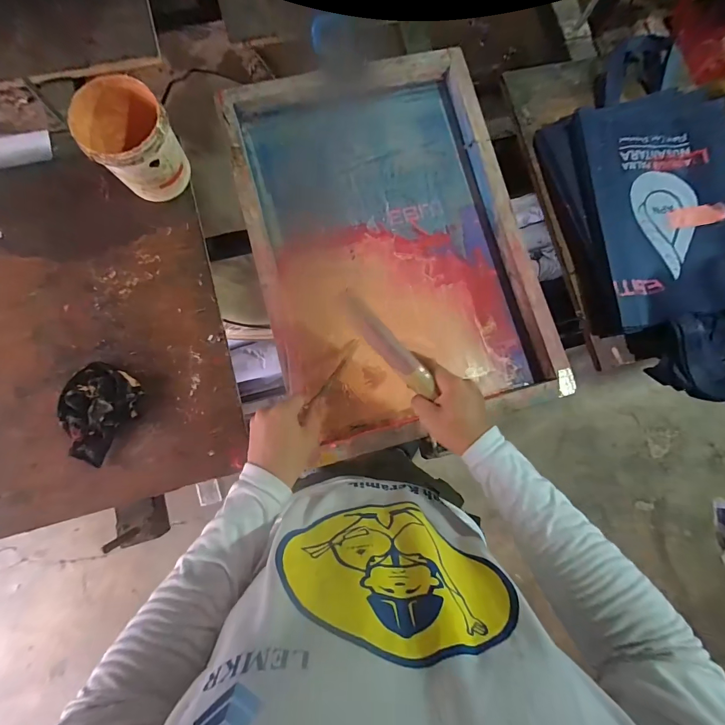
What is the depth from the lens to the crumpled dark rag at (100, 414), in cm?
54.8
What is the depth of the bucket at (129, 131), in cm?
55.3
